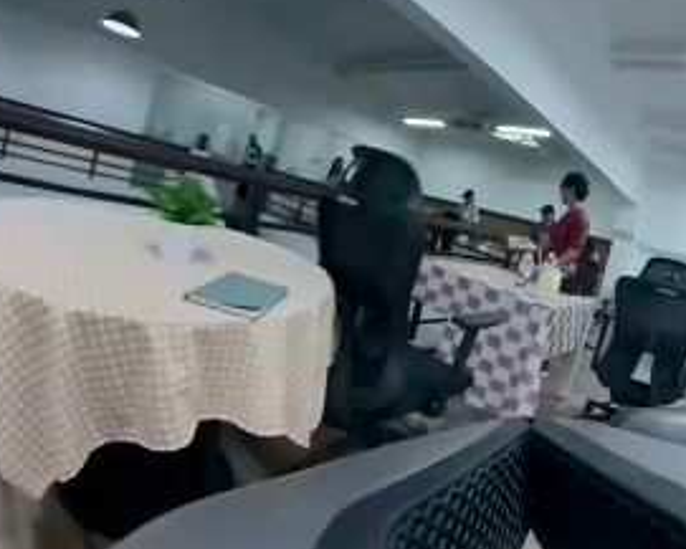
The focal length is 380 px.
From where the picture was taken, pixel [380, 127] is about 6.413 metres away.
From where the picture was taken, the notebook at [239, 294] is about 0.881 metres away.
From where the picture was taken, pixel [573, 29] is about 2.645 metres away.
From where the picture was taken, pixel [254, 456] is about 1.480 metres away.
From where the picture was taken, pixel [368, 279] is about 1.229 metres away.
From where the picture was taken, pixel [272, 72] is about 5.700 metres away.
